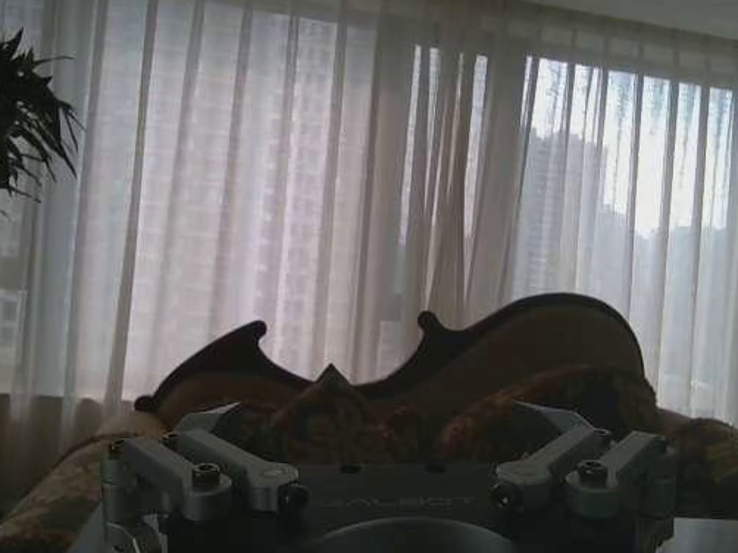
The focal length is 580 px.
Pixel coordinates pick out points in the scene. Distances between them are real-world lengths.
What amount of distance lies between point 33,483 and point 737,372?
10.258 feet

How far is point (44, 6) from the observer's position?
2.186m

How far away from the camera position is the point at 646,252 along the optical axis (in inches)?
105.92

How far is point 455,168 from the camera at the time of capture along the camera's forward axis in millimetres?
2504

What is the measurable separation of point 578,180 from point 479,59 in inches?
27.57

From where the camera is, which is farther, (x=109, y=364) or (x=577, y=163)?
(x=577, y=163)

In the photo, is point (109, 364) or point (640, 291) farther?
point (640, 291)

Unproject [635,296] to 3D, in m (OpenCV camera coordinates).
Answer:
(1.223, 0.090, 2.678)

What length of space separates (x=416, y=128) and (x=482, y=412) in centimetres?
130.8

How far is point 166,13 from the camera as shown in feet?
7.444

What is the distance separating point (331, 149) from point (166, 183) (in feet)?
2.234

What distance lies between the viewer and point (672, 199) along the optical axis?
2.719 metres

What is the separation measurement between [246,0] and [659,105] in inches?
75.58

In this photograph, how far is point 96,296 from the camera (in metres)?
2.218

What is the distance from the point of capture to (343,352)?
241.0 cm

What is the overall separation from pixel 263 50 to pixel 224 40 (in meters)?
0.163

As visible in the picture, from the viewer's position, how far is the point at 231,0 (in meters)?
2.318

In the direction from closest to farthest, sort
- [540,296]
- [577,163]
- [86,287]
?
[540,296]
[86,287]
[577,163]

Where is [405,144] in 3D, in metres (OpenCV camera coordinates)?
(0.151, -0.562, 2.466)

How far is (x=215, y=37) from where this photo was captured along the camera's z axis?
7.570ft

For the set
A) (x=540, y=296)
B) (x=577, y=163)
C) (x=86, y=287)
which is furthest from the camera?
(x=577, y=163)

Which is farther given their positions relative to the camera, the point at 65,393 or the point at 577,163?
the point at 577,163

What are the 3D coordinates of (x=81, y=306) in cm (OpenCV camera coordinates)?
(-112.5, 11.7, 220.5)
